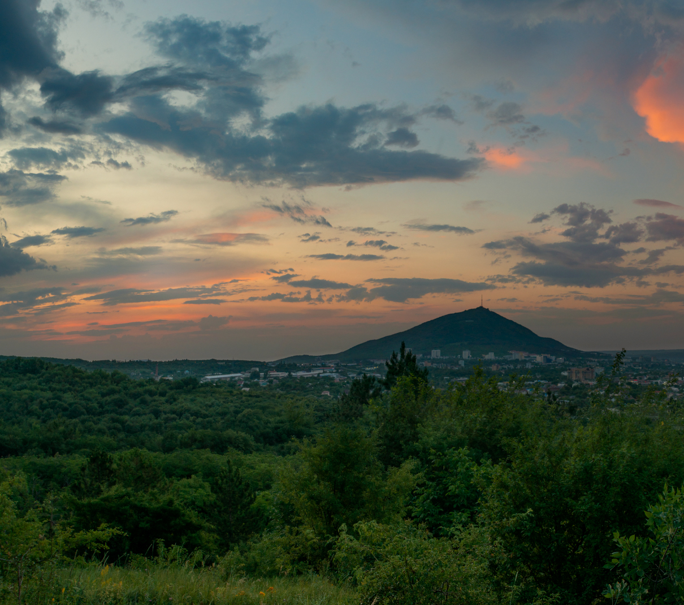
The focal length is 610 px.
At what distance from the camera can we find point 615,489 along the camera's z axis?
7.52 metres

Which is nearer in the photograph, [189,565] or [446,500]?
[189,565]

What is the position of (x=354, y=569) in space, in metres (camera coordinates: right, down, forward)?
(0.17, 3.42, 7.47)

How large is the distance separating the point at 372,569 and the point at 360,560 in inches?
34.9

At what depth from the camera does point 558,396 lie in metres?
18.1

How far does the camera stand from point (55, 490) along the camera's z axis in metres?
38.7

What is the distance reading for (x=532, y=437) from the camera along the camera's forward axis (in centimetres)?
953

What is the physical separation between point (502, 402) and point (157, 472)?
24.6 meters

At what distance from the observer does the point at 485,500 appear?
843 cm

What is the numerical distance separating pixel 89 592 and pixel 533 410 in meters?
16.3

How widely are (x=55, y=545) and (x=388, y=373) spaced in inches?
1442

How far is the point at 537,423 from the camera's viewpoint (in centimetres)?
1676

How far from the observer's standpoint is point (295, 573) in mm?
16680

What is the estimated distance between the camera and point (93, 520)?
23.6 meters

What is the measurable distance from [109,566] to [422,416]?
1537 cm

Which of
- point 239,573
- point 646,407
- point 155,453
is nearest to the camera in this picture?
point 646,407

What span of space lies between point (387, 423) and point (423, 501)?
8076 millimetres

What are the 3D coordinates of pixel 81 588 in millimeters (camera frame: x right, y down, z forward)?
(-3091, 3479, 7445)

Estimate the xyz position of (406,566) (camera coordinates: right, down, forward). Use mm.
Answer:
(701, 2843, 6222)

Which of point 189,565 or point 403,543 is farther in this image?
point 189,565

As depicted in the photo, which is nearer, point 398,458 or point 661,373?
point 661,373

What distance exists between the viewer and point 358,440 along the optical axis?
60.9 feet

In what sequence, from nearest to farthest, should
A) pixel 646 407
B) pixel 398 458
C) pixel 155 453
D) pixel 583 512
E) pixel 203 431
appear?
pixel 583 512 → pixel 646 407 → pixel 398 458 → pixel 155 453 → pixel 203 431
